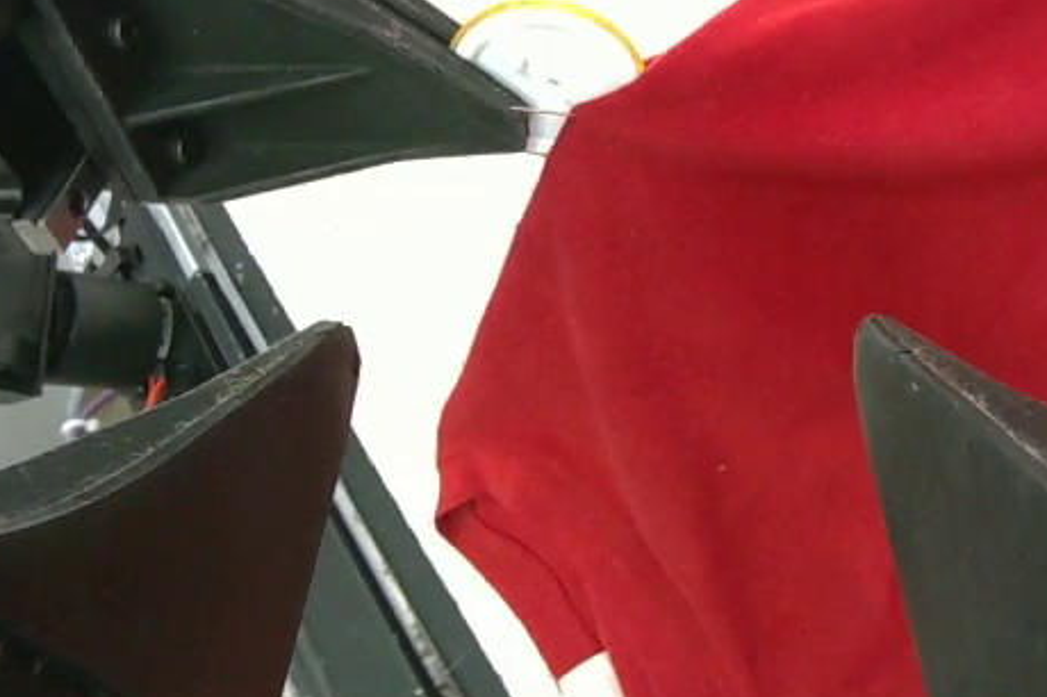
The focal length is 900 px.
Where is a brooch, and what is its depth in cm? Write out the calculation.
Pixel: (549, 35)
Edges: (502, 3), (584, 100)
Size in pixels = √((584 - 502)² + (100 - 3)²) = 127 px
Real size ≈ 2.6 cm
Depth = focal length × real size / size in pixels = 900 × 2.6 / 127 = 18.4 cm
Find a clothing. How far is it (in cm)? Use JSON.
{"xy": [1041, 12], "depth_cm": 28.8}
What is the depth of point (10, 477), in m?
0.09
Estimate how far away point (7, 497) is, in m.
0.08
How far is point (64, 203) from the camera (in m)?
0.17
